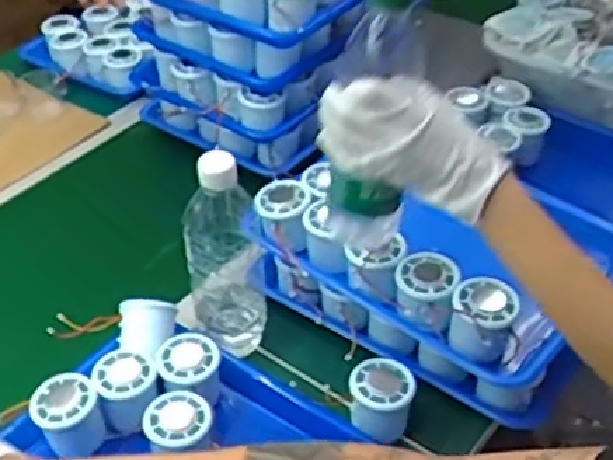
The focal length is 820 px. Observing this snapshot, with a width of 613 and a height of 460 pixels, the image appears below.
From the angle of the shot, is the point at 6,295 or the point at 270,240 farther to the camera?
the point at 6,295

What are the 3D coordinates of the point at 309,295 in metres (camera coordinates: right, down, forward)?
(0.003, 0.067, 0.838)

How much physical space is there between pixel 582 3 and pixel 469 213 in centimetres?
66.2

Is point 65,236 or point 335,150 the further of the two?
point 65,236

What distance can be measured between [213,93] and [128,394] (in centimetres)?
40.6

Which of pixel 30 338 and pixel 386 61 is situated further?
pixel 30 338

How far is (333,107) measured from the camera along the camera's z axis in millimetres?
613

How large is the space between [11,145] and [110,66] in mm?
179

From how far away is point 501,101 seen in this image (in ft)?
3.456

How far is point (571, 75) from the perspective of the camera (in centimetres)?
105.8

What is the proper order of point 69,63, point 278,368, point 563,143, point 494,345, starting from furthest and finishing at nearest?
1. point 69,63
2. point 563,143
3. point 278,368
4. point 494,345

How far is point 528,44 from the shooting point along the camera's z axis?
1106 mm

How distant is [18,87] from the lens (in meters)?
1.183

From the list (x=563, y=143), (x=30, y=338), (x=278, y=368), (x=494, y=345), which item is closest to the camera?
(x=494, y=345)

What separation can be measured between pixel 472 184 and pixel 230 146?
45.1 centimetres

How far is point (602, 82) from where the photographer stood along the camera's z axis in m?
1.032

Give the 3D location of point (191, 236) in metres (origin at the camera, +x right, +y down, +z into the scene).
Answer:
(-0.101, 0.006, 0.714)

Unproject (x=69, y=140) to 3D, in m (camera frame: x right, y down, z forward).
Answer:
(-0.336, -0.126, 1.143)

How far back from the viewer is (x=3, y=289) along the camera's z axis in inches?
53.04

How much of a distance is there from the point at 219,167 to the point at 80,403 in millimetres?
236

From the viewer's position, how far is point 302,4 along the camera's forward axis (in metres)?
0.855

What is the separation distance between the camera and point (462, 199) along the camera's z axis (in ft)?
2.000

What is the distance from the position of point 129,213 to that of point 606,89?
2.238ft
